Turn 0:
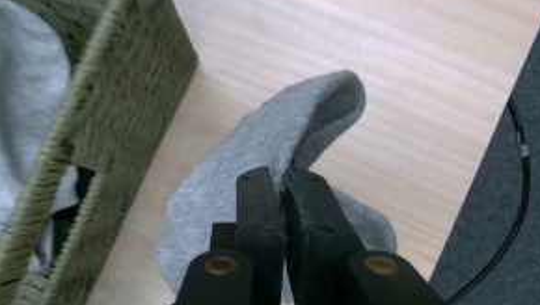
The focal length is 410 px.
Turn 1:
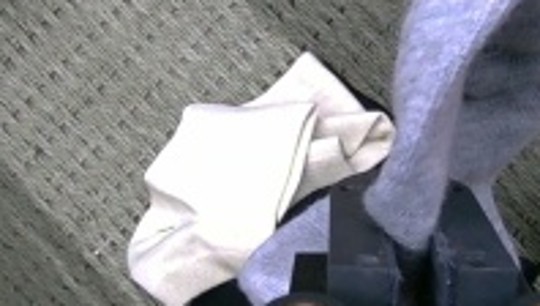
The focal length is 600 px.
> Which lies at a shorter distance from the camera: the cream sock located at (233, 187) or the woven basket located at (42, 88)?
cream sock
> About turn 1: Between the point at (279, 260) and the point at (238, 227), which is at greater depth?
point at (238, 227)
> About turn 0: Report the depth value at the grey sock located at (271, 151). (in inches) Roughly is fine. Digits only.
5
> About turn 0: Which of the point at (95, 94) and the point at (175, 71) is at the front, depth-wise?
point at (95, 94)
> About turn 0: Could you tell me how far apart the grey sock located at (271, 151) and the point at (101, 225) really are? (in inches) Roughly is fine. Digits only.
5
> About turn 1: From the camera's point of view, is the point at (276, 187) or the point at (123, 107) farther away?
point at (123, 107)
